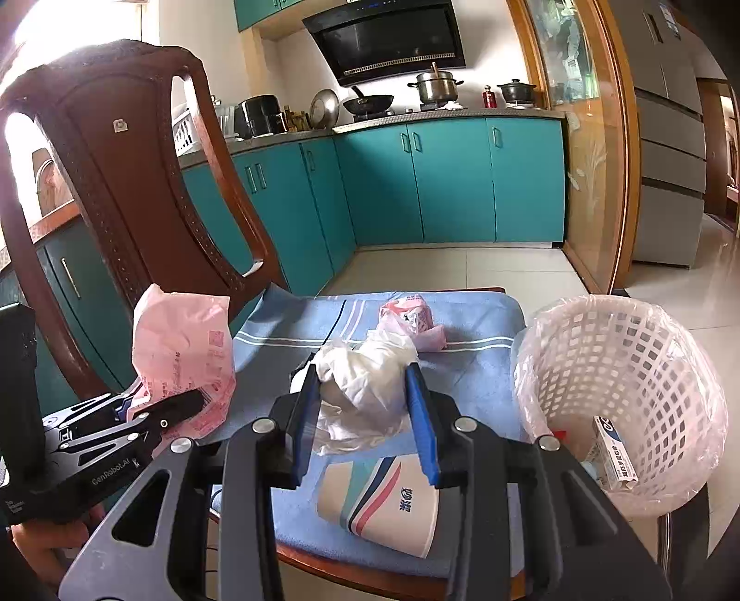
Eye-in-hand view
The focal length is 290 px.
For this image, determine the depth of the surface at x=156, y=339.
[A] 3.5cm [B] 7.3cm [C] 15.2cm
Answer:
C
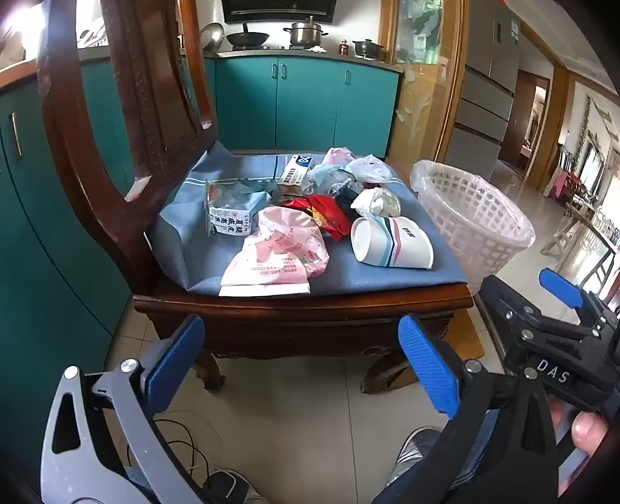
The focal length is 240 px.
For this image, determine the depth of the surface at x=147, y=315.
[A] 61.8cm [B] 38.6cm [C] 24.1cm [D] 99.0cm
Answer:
C
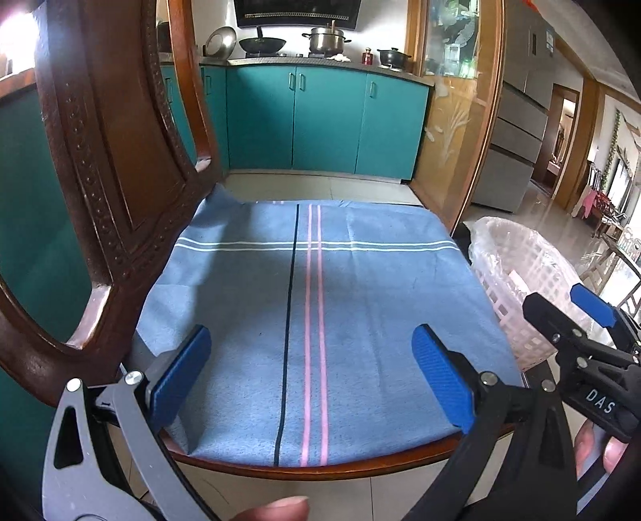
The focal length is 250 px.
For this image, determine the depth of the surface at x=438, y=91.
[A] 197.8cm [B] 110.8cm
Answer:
B
